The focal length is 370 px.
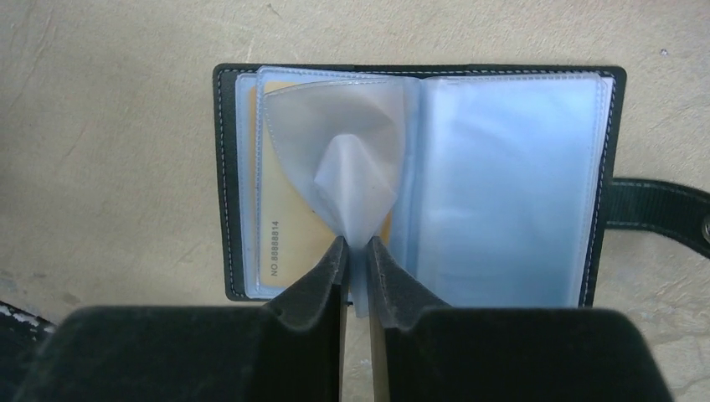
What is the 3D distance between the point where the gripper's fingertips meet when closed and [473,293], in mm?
55

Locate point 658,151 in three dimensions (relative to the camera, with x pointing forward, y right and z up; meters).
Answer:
(0.141, 0.116, 0.022)

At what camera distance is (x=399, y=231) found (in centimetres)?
15.4

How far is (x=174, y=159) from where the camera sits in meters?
0.16

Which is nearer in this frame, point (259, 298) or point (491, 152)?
point (491, 152)

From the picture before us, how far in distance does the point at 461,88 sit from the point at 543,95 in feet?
0.10

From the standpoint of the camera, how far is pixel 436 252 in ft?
0.51

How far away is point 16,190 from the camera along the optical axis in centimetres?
17.5

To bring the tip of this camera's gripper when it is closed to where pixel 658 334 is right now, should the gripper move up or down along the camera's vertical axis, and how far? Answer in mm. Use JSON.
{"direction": "down", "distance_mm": 40}

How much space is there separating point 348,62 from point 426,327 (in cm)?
13.2

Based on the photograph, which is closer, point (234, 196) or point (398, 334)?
point (398, 334)

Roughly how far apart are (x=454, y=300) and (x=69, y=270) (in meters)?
0.19

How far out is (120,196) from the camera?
0.17 meters

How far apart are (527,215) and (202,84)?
147 millimetres

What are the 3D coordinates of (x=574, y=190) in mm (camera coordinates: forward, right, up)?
(143, 84, 7)

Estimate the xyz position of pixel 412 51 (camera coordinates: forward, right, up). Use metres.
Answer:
(0.143, 0.020, 0.062)

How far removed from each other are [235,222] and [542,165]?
0.13 m

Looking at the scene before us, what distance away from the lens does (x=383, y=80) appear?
14.0cm

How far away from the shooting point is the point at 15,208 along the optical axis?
0.18 metres

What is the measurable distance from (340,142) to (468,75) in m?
0.06

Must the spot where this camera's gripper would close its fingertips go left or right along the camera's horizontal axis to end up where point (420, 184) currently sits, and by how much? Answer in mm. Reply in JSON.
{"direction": "right", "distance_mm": 26}

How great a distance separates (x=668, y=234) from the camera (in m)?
0.14

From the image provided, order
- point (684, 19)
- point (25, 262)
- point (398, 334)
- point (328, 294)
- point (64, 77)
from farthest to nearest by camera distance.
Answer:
1. point (25, 262)
2. point (64, 77)
3. point (684, 19)
4. point (328, 294)
5. point (398, 334)

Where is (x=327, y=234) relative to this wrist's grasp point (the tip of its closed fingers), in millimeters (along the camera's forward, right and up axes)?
(13, -14, 3)

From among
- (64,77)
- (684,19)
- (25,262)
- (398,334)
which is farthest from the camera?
(25,262)

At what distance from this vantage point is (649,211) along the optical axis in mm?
143
